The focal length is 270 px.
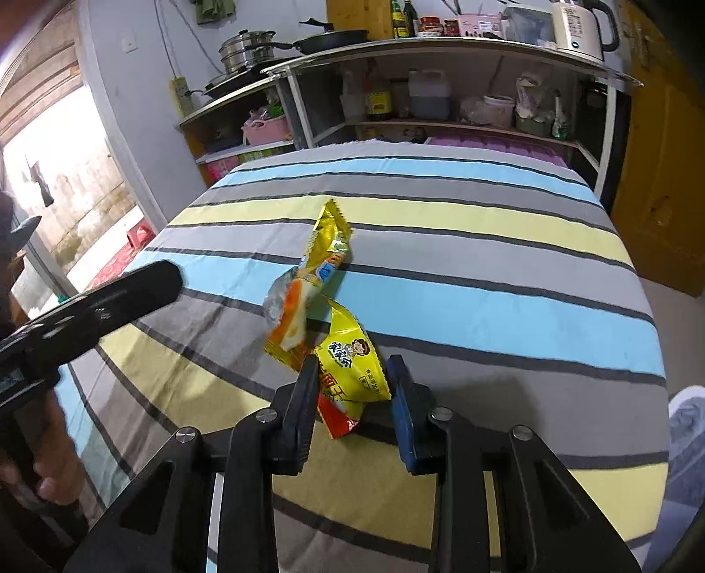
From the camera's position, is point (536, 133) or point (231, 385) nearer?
point (231, 385)

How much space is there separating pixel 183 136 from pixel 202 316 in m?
1.345

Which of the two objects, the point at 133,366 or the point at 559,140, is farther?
the point at 559,140

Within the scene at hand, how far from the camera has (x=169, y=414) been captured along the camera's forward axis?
0.138 meters

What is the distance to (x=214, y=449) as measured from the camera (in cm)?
6.6

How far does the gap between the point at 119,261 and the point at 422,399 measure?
2422 mm

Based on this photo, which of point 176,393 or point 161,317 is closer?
point 176,393

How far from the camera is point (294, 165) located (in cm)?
36.1

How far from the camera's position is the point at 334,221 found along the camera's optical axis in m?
0.195

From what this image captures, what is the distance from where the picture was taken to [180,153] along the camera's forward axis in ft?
3.352

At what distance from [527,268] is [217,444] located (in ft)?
0.654

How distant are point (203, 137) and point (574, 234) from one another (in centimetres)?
152.0

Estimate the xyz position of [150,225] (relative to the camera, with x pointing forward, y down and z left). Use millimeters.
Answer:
(1121, -378, 1071)

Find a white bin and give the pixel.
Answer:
[687,418]

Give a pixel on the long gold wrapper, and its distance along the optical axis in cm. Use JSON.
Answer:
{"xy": [324, 260], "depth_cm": 17.5}

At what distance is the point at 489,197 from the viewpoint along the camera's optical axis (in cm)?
22.2

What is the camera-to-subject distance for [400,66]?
30.53 inches

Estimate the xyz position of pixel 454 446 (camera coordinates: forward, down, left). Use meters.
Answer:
(0.063, 0.041, -0.029)

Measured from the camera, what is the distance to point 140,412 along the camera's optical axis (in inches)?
5.51
